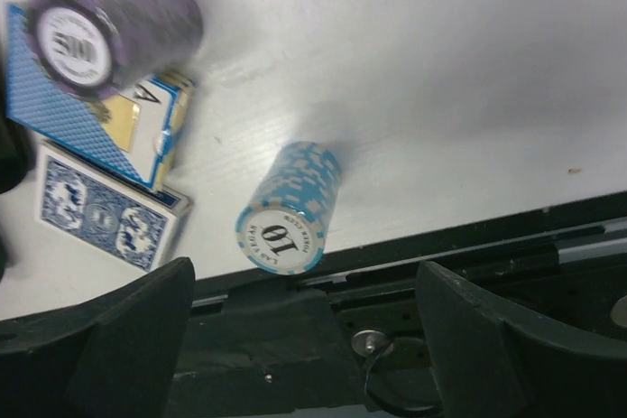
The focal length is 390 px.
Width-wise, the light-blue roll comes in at 3.7 cm.
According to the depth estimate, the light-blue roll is 16.4 cm from the camera.
